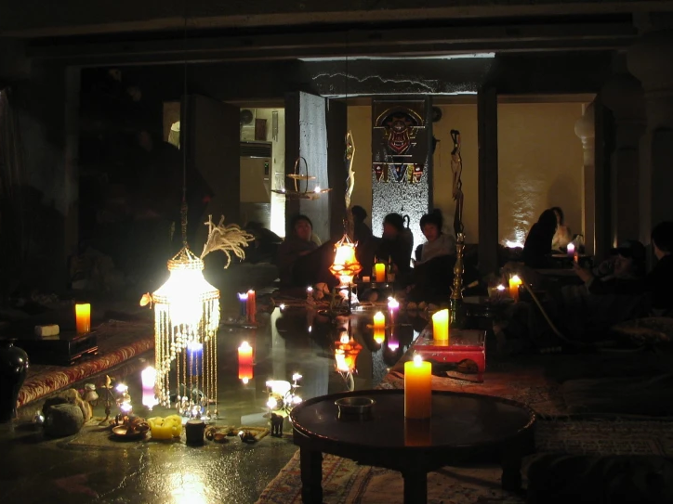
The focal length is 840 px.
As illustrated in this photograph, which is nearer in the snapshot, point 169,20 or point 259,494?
point 259,494

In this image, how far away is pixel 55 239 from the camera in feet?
39.0

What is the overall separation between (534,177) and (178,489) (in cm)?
1321

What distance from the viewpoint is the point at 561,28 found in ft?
32.2

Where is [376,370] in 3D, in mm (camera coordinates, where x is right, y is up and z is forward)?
(309, -930, 6582)

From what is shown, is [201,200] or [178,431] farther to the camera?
[201,200]

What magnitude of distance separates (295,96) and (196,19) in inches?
157

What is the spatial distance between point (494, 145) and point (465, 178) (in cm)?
418

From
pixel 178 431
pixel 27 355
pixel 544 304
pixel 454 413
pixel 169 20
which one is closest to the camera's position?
pixel 454 413

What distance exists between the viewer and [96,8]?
8711 millimetres

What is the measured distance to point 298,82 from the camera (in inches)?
505

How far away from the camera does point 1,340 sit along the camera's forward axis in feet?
17.7

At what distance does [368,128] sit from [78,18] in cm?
862

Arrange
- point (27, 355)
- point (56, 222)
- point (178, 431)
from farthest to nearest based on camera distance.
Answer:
point (56, 222), point (27, 355), point (178, 431)

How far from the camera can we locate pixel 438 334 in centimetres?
617

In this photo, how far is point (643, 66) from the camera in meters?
9.30

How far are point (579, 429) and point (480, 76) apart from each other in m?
8.55

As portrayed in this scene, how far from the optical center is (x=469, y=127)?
16.3 metres

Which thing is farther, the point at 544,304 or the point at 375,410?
the point at 544,304

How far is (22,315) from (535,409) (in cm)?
579

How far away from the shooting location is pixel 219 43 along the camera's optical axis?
417 inches

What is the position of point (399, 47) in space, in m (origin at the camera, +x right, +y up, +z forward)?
(0.80, 2.60, 10.71)

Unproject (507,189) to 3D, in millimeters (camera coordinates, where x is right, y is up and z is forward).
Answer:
(3278, 1197, 16187)
